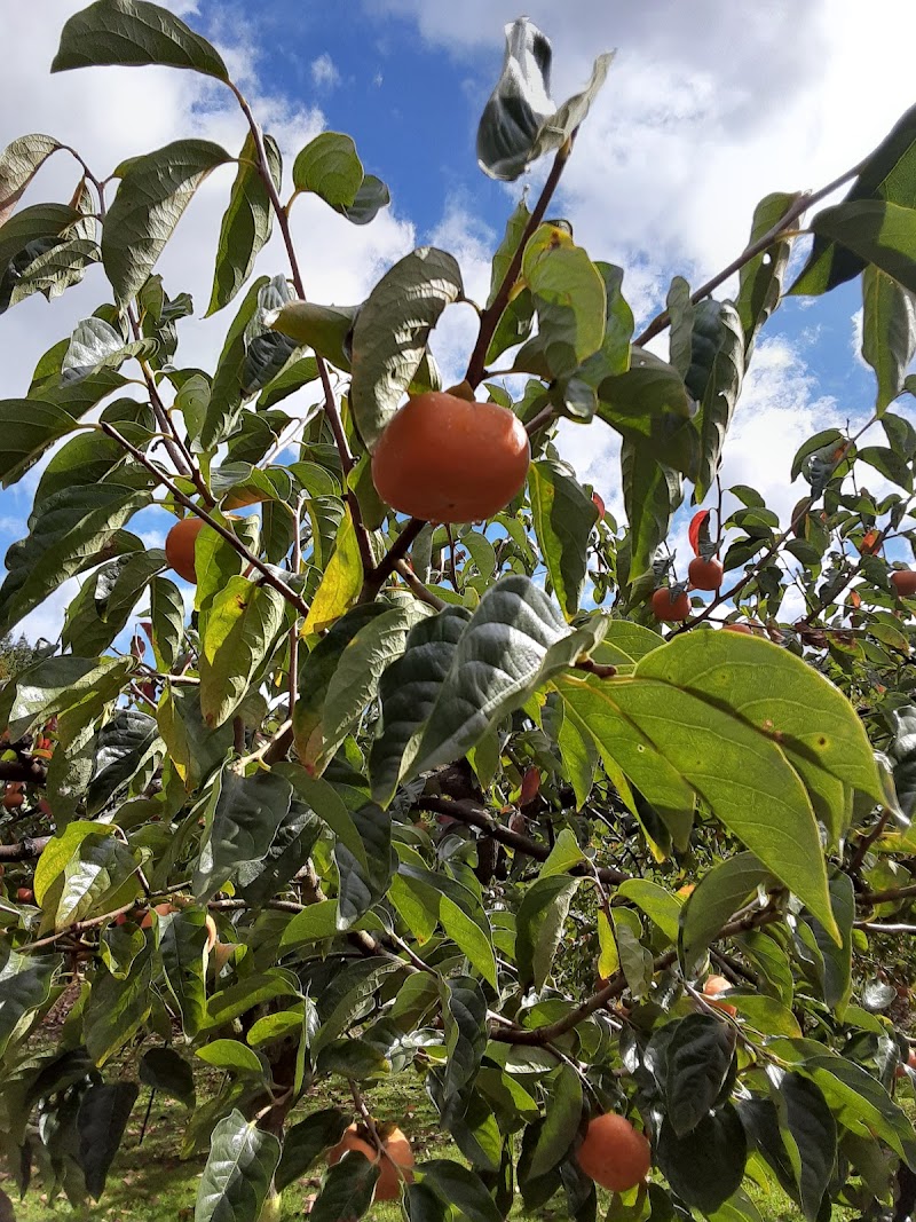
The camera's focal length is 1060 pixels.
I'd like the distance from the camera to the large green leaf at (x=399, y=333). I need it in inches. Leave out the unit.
18.7
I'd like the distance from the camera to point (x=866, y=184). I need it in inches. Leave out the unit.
21.6
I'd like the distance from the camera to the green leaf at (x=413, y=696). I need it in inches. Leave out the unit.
18.5
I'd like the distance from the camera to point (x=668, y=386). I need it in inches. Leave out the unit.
19.7
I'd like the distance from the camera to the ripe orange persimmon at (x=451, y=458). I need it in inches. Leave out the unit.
19.6
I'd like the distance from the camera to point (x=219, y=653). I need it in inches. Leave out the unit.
27.7
